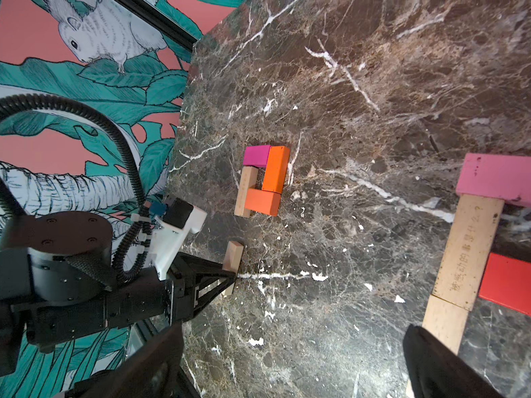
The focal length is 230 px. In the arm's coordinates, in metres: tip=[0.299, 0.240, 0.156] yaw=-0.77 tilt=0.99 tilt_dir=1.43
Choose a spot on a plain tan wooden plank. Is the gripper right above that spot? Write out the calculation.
Plain tan wooden plank: at (472, 233)
Where the gripper would land: (401, 306)
Offset right in the picture: about 0.060 m
Offset up in the picture: about 0.051 m
Picture right, in the arm's axes = (cos(yaw), sin(yaw)) = (cos(-0.77), sin(-0.77)) = (0.718, -0.696)
Picture up, in the arm's axes = (-sin(yaw), cos(yaw)) = (0.696, 0.718)
Move = offset right * picture right + offset up * picture up = 0.060 * (0.718, -0.696) + 0.051 * (0.696, 0.718) = (0.079, -0.005) m
Target = tip + move = (0.299, 0.240) + (0.079, -0.005) = (0.378, 0.235) m
Distance to move = sqrt(0.079^2 + (-0.005)^2) = 0.079 m
Lined up (within 0.02 m)? 0.079 >= 0.02, so no
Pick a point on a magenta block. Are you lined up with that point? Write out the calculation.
Magenta block: at (256, 153)
Where the gripper would land: (401, 306)
Offset right in the picture: about -0.179 m
Offset up in the picture: about 0.192 m
Picture right, in the arm's axes = (cos(yaw), sin(yaw)) = (cos(-0.77), sin(-0.77)) = (0.718, -0.696)
Picture up, in the arm's axes = (-sin(yaw), cos(yaw)) = (0.696, 0.718)
Move = offset right * picture right + offset up * picture up = -0.179 * (0.718, -0.696) + 0.192 * (0.696, 0.718) = (0.005, 0.262) m
Target = tip + move = (0.299, 0.240) + (0.005, 0.262) = (0.304, 0.502) m
Distance to move = sqrt(0.005^2 + 0.262^2) = 0.262 m
Lined up (within 0.02 m)? 0.262 >= 0.02, so no
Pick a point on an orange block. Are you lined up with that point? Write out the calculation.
Orange block: at (279, 152)
Where the gripper would land: (401, 306)
Offset right in the picture: about -0.132 m
Offset up in the picture: about 0.178 m
Picture right, in the arm's axes = (cos(yaw), sin(yaw)) = (cos(-0.77), sin(-0.77)) = (0.718, -0.696)
Picture up, in the arm's axes = (-sin(yaw), cos(yaw)) = (0.696, 0.718)
Move = offset right * picture right + offset up * picture up = -0.132 * (0.718, -0.696) + 0.178 * (0.696, 0.718) = (0.029, 0.220) m
Target = tip + move = (0.299, 0.240) + (0.029, 0.220) = (0.328, 0.460) m
Distance to move = sqrt(0.029^2 + 0.220^2) = 0.222 m
Lined up (within 0.02 m)? 0.222 >= 0.02, so no
